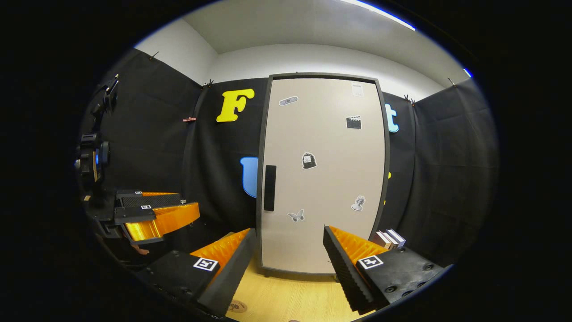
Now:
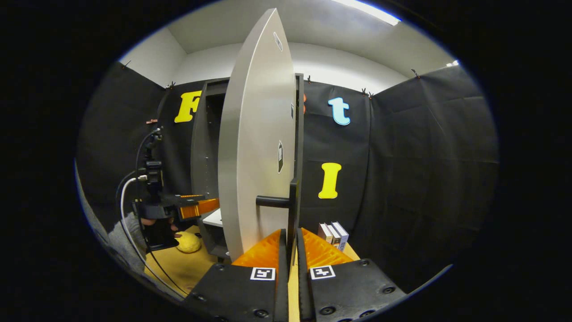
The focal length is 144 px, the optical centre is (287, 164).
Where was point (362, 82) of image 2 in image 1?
[402, 88]
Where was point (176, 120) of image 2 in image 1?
[218, 119]
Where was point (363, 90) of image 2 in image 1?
[406, 97]
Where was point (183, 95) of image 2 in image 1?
[225, 94]
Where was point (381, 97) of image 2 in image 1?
[424, 104]
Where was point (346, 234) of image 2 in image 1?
[403, 240]
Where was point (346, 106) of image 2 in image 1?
[393, 113]
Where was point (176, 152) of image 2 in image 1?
[218, 153]
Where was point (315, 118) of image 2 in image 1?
hidden
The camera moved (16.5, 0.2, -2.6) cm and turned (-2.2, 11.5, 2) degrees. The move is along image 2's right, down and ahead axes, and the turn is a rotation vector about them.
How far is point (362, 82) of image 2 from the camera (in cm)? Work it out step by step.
Same point in image 1: (402, 88)
Lens distortion: too large to triangulate
Depth ≈ 96.7 cm
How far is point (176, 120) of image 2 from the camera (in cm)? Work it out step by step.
Same point in image 1: (218, 119)
Lens distortion: too large to triangulate
Depth ≈ 80.3 cm
